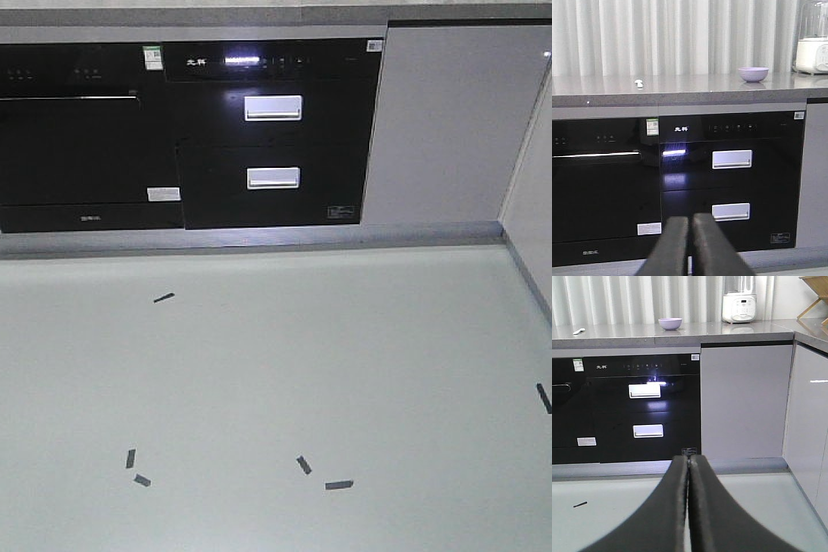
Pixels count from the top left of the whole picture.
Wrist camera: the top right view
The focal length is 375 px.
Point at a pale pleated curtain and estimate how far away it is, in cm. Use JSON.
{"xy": [606, 25], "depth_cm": 189.7}
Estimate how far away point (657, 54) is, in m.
1.953
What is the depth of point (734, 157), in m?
1.508
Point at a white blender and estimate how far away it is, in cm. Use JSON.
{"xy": [819, 36], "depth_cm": 192.0}
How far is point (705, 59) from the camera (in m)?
1.990
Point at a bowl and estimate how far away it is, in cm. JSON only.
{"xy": [754, 73], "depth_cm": 159.2}
